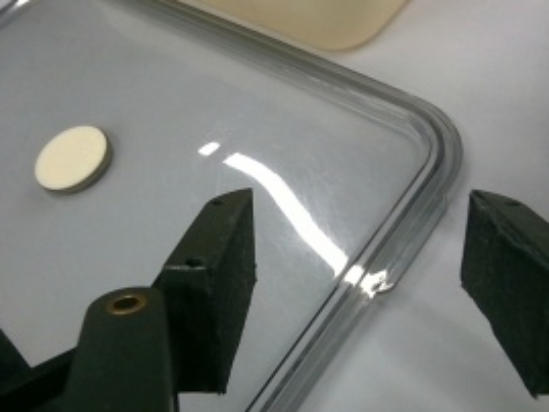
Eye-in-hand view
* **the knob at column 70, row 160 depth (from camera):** 21.1 cm
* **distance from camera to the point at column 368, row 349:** 14.0 cm
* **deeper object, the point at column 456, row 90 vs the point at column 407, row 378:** The point at column 456, row 90
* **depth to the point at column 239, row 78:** 21.7 cm
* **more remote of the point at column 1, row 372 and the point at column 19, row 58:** The point at column 19, row 58
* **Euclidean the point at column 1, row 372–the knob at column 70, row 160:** 9.0 cm
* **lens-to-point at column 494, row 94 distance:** 17.4 cm
